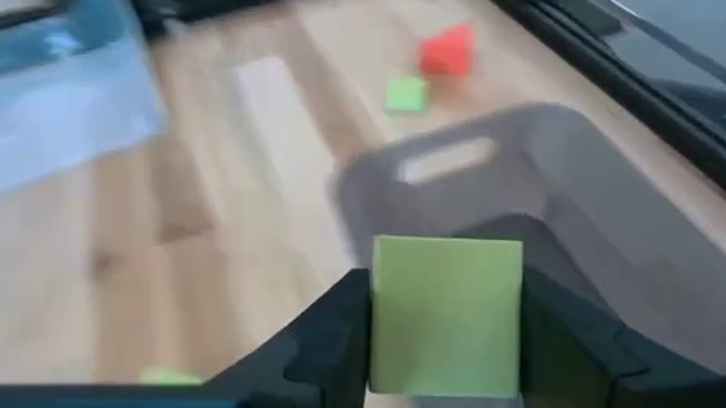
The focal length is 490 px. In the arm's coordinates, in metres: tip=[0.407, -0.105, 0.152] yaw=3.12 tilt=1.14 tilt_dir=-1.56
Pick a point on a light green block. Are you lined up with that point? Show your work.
Light green block: at (447, 314)
Where the gripper would land, going straight down: (432, 288)
Gap right in the image ~ 0.002 m
Gap up in the image ~ -0.013 m
Image right, in the arm's axes = (cos(yaw), sin(yaw)) = (cos(3.12), sin(3.12)) = (-1.000, 0.022)
Image up, in the arm's axes = (-sin(yaw), cos(yaw)) = (-0.022, -1.000)
Move = gap right * image right + gap up * image up = 0.002 * (-1.000, 0.022) + (-0.013) * (-0.022, -1.000) = (-0.002, 0.013) m
Goal = tip + move = (0.407, -0.105) + (-0.002, 0.013) = (0.405, -0.092) m
Length of the move = sqrt((-0.002)**2 + 0.013**2) = 0.013 m
Lined up (within 0.02 m)? 0.013 < 0.02, so yes
